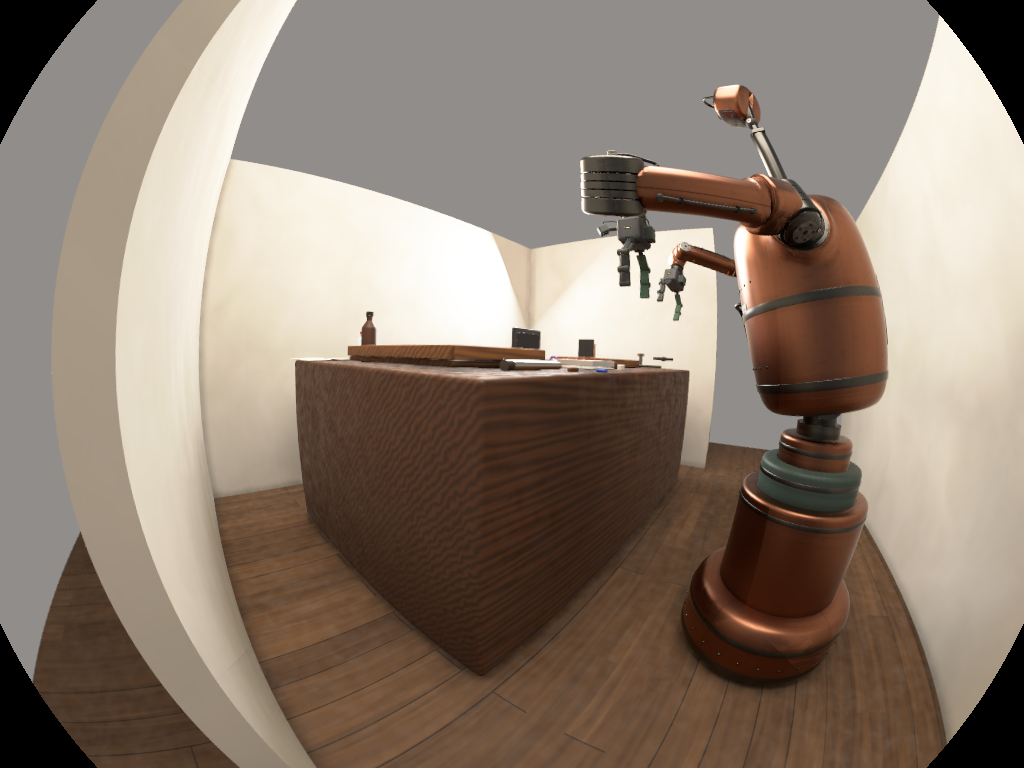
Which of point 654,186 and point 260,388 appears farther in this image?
point 260,388

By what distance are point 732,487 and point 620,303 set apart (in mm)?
1626

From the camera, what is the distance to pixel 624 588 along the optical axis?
3.178 feet

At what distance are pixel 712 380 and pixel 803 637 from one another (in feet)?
6.611

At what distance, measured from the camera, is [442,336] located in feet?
7.896

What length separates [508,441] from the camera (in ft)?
1.973

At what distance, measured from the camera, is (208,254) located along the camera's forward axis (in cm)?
112.8

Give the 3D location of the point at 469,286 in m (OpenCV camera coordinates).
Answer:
(-0.330, -0.758, 2.562)

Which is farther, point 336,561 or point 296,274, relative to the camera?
point 296,274

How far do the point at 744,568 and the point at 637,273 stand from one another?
92.12 inches

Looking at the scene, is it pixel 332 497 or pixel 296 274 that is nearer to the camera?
pixel 332 497

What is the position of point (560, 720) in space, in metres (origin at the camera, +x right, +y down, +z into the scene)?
(0.105, 0.725, 0.473)

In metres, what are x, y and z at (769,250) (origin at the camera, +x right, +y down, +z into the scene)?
(0.535, -0.278, 0.528)

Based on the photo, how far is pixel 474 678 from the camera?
600 millimetres

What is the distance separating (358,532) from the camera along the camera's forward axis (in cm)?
91.2

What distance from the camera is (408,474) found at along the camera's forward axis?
690 mm

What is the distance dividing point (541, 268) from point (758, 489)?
2772 millimetres

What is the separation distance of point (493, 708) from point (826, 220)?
48.92 inches

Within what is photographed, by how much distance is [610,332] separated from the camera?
2667 mm

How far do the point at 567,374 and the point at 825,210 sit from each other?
27.76 inches

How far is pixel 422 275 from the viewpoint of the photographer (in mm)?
2212

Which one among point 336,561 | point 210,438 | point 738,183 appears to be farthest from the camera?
point 210,438

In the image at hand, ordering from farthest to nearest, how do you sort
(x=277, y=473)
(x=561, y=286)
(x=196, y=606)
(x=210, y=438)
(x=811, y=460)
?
(x=561, y=286)
(x=277, y=473)
(x=210, y=438)
(x=811, y=460)
(x=196, y=606)
